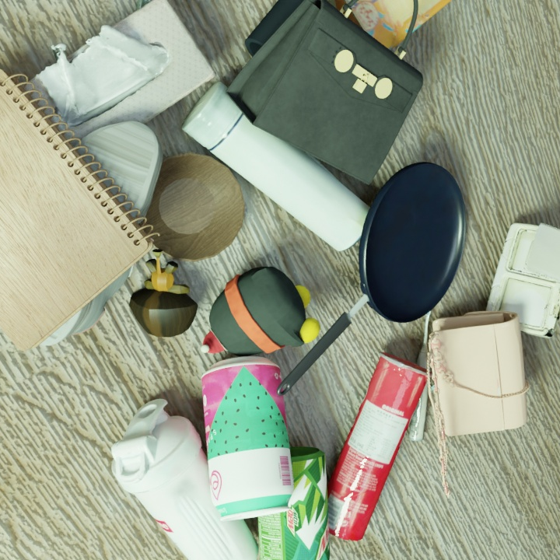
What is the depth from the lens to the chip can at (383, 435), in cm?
90.7
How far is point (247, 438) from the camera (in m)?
0.741
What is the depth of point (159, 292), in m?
0.737
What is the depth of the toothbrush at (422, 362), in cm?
95.1
